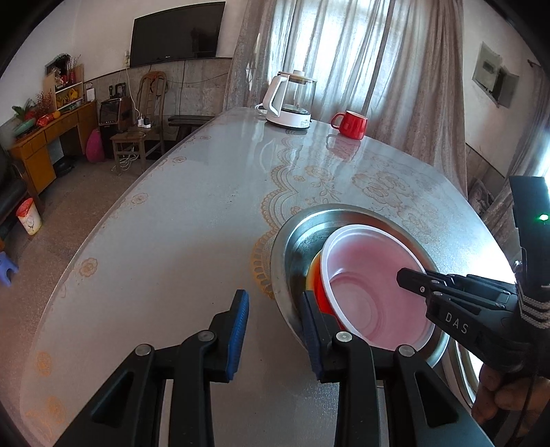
So how far away from us is the spot at pixel (278, 298) in this picture?
=> It's roughly 5.0 inches from the lens.
Compute the depth difference, the spot at pixel (306, 353) minus the spot at pixel (223, 390).
=> Roughly 1.2 inches.
Is it more than 100 inches from the camera to the spot at pixel (149, 86)? True or false?
=> false
